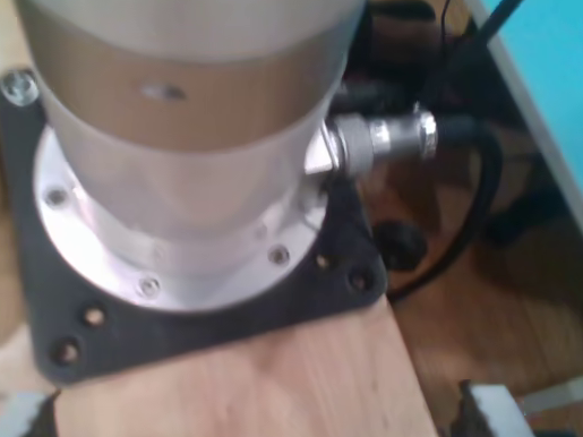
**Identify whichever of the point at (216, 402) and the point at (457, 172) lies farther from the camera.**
the point at (457, 172)

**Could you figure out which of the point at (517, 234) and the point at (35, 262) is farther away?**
the point at (517, 234)

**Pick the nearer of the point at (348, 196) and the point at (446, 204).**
the point at (348, 196)

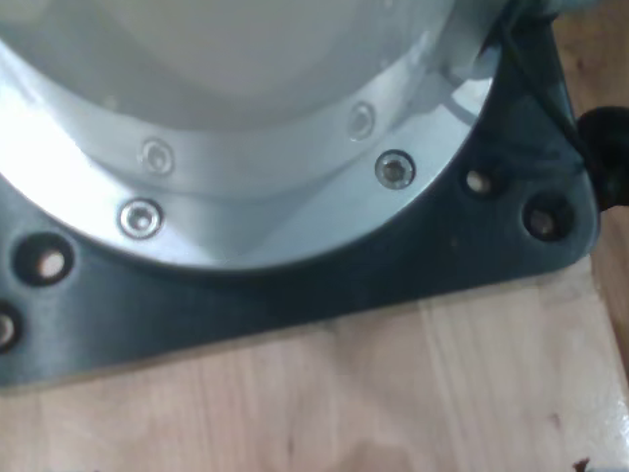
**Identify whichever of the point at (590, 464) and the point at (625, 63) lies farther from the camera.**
the point at (625, 63)

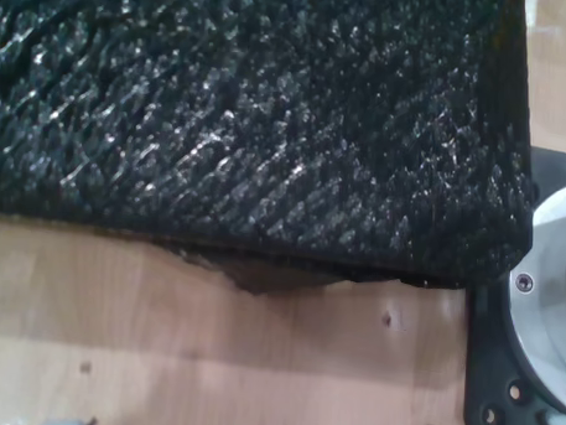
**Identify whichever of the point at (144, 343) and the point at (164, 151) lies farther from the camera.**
the point at (144, 343)

